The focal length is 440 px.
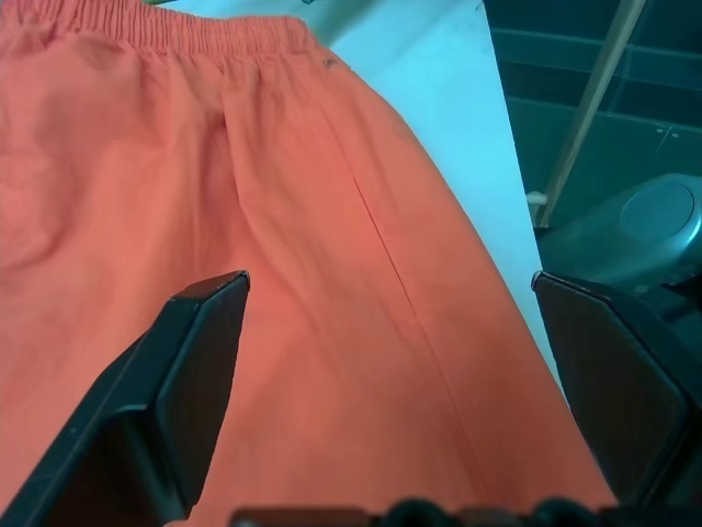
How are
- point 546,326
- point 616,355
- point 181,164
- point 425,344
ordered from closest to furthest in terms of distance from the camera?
point 616,355, point 546,326, point 425,344, point 181,164

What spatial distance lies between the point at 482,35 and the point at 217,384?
294 mm

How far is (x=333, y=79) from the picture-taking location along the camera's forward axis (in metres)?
0.242

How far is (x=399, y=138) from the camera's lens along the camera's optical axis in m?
0.217

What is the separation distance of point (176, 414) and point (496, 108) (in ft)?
0.772

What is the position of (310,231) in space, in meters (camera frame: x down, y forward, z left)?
(-0.015, 0.189, 0.018)

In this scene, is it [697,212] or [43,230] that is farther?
[697,212]

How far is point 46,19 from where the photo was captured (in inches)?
9.26

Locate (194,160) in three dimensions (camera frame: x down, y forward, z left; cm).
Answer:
(-4.8, 20.0, 7.3)

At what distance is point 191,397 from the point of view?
0.225ft

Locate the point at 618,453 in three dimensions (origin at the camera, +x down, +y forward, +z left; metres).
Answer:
(0.032, 0.073, -0.046)

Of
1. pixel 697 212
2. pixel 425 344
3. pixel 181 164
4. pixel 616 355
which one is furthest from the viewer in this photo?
pixel 697 212

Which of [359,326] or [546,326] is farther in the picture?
[359,326]

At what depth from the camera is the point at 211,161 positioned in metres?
0.207

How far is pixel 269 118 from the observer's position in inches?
8.96

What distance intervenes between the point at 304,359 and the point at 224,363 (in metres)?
0.080

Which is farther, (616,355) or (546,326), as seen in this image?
(546,326)

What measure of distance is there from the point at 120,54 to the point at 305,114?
11.0cm

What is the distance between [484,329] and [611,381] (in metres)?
0.080

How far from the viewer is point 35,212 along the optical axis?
182 millimetres

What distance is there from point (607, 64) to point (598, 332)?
86.2cm

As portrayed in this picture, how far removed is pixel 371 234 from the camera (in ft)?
0.600

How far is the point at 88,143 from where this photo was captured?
200mm
